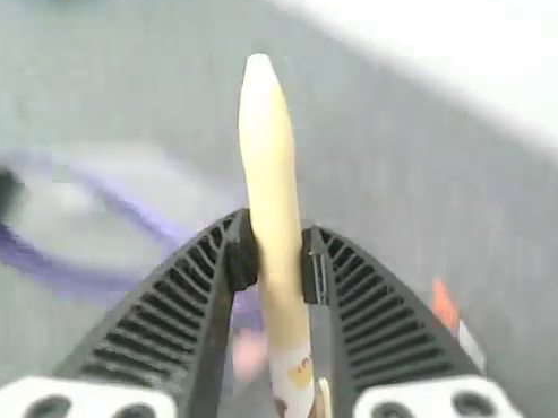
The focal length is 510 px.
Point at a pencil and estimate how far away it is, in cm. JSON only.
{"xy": [265, 159], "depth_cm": 10.8}
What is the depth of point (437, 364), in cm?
8.1
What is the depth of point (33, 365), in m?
0.33
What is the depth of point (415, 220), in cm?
42.0
